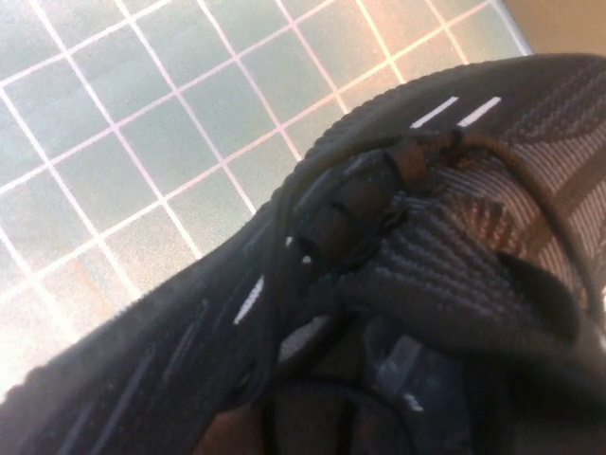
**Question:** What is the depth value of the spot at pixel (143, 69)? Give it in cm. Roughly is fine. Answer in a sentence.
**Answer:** Measured from the camera, the spot at pixel (143, 69) is 34 cm away.

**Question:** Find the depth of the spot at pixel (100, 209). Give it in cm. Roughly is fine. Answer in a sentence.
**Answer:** Seen from the camera, the spot at pixel (100, 209) lies at a depth of 33 cm.

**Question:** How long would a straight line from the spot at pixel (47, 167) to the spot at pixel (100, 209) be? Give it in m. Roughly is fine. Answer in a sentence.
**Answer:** As the crow flies, the spot at pixel (47, 167) to the spot at pixel (100, 209) is 0.04 m.

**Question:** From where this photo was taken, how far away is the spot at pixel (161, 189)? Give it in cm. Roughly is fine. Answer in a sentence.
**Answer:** The spot at pixel (161, 189) has a depth from the camera of 34 cm.

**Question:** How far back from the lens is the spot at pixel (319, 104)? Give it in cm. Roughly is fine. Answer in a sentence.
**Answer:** Relative to the camera, the spot at pixel (319, 104) sits at a depth of 35 cm.

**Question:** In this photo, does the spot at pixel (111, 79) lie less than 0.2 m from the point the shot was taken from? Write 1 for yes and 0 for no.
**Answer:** 0

